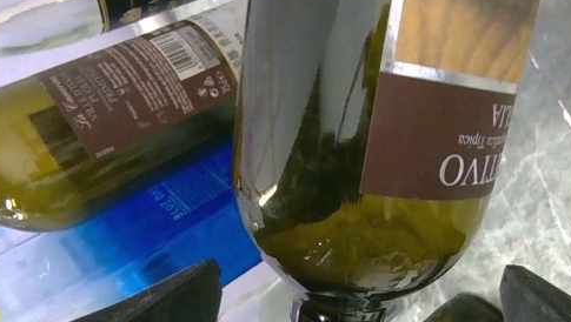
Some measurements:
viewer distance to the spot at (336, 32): 4.4in
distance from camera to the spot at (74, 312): 11.5in
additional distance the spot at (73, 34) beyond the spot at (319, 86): 8.3in
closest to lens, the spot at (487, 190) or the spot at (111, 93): The spot at (487, 190)
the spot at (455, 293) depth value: 14.1in
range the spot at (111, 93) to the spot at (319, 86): 6.7in
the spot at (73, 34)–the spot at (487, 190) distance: 10.9in
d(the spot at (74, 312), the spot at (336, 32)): 9.5in
